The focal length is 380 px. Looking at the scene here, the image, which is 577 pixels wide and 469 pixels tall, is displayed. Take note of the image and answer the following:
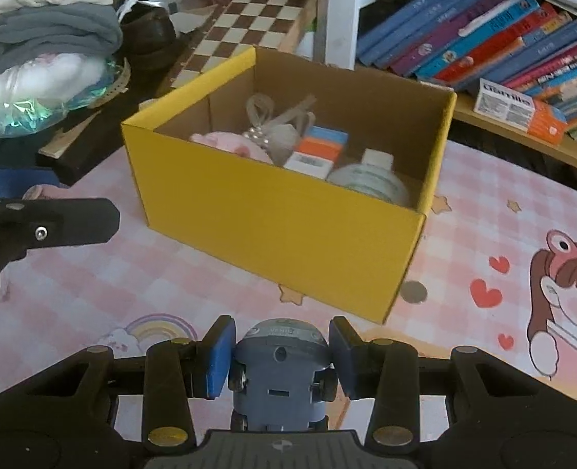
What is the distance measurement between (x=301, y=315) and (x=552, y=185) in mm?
418

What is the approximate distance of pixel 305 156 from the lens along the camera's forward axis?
0.357m

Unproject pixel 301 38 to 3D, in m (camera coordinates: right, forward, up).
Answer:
(0.022, 0.533, 0.299)

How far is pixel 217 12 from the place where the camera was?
1.733 ft

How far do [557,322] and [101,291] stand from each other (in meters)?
0.422

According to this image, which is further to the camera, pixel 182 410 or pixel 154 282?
pixel 154 282

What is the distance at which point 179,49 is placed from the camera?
0.528m

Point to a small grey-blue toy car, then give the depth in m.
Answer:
(279,372), 0.108 m

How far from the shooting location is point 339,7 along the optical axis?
1.475 ft

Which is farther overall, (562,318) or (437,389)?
(562,318)

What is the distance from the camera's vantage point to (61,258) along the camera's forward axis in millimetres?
328

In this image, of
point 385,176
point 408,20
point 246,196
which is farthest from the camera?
point 408,20

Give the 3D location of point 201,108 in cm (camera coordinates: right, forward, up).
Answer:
(-8.7, 36.3, 12.7)

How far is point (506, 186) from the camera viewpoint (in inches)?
17.23

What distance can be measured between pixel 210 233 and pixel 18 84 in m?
0.341

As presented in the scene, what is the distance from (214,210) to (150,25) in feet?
1.198

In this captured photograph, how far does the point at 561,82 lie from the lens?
1.433 feet

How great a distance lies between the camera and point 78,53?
0.427 metres
